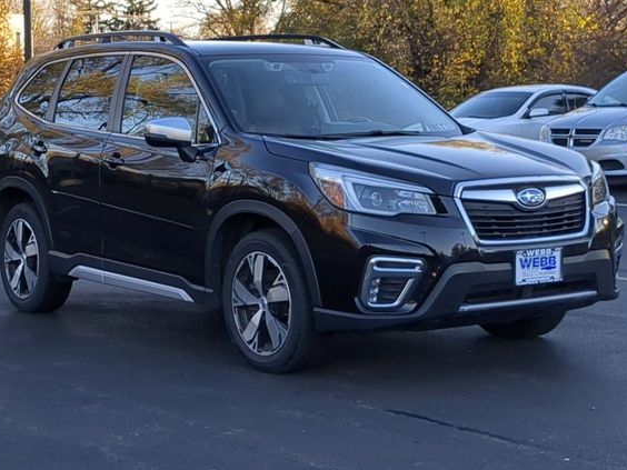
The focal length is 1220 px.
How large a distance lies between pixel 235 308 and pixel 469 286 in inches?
52.6

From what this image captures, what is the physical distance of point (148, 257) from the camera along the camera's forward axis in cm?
698

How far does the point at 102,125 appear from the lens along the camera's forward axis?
7.45m

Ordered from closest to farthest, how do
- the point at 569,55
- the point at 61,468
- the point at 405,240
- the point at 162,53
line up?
1. the point at 61,468
2. the point at 405,240
3. the point at 162,53
4. the point at 569,55

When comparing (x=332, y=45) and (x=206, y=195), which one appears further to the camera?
(x=332, y=45)

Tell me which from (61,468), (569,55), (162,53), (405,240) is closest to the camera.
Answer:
(61,468)

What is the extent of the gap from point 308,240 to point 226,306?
2.50 ft

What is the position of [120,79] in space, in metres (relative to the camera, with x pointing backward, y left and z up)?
(-7.48, 1.18, 0.95)

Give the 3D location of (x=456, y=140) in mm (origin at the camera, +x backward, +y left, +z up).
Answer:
(-6858, -800, 529)

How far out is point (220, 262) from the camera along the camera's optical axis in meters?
6.58

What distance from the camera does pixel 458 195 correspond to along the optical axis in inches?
231

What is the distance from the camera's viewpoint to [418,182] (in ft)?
19.3

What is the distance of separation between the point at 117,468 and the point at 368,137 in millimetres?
2640

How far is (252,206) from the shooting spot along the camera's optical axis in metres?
6.27

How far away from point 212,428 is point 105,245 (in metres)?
2.19

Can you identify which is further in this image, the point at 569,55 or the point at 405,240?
the point at 569,55

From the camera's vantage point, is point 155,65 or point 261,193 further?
point 155,65

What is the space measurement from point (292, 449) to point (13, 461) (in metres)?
1.14

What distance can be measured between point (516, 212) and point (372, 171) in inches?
29.0

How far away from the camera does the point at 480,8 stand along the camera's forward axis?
1255 inches

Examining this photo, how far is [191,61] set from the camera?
6992mm

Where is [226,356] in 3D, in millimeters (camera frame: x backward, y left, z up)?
(-6847, 488, -677)

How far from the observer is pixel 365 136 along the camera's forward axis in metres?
6.81
